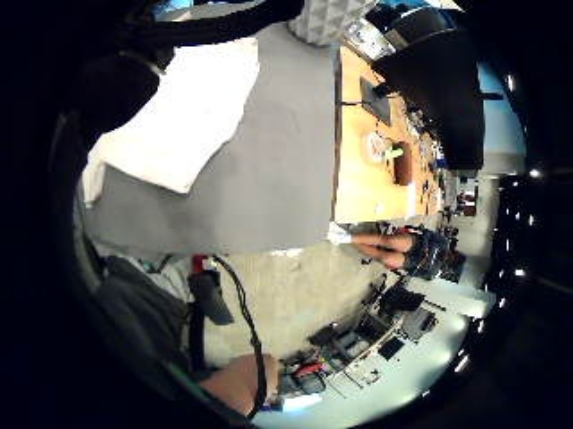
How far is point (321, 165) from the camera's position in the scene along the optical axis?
337 millimetres

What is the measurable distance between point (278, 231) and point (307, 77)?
16.57 inches

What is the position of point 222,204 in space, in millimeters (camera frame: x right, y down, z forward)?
(-125, 17, 246)

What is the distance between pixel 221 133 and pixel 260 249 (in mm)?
248

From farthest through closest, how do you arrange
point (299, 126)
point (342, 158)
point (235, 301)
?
point (235, 301) → point (342, 158) → point (299, 126)

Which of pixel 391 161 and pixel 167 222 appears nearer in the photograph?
pixel 167 222

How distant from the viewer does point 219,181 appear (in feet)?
0.793

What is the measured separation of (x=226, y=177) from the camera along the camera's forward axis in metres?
0.247

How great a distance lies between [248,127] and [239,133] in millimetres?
22

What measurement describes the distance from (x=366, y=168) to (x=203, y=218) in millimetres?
536

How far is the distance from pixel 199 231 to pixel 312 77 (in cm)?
48.6

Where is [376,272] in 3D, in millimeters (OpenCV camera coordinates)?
(1417, 1253, 1810)

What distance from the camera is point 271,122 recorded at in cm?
27.9

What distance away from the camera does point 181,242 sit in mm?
217

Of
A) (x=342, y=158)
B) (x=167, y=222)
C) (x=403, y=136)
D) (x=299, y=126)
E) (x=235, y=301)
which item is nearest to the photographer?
(x=167, y=222)

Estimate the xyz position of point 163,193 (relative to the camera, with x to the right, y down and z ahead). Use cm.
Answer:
(-23.6, -0.3, 20.2)

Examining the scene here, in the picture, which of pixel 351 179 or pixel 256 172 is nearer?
pixel 256 172

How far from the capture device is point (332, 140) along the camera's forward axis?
350 millimetres

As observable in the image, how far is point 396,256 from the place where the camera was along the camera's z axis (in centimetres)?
106.4

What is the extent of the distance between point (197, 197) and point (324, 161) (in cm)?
29.8

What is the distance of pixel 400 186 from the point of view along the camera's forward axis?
0.615 metres

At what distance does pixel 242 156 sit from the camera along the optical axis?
0.258 m
